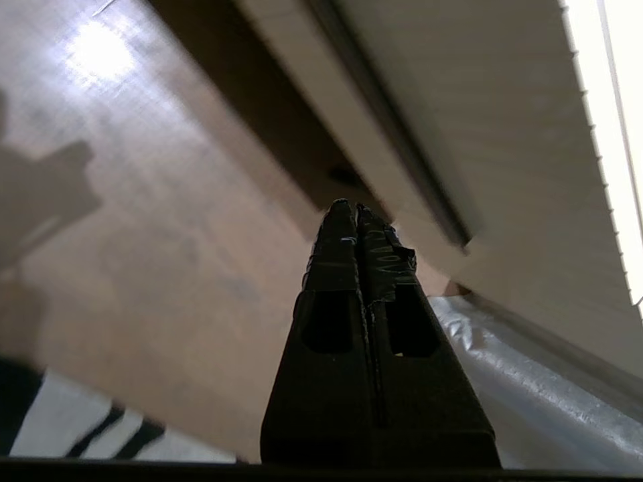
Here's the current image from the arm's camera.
In the real scene, the spot at pixel (375, 100) and the spot at pixel (468, 29) are separated by 0.112 meters, point to point.
In the real scene, the spot at pixel (534, 48) and the spot at pixel (102, 57) are separated by 0.433 meters, point to point.
In the real scene, the spot at pixel (562, 227) and the spot at pixel (87, 325) are separated by 0.530 meters, point to point.
From the camera's viewpoint, the farther of the spot at pixel (375, 100) and the spot at pixel (130, 52) is the spot at pixel (130, 52).
The camera is separated from the spot at pixel (534, 48) by 0.204 meters.
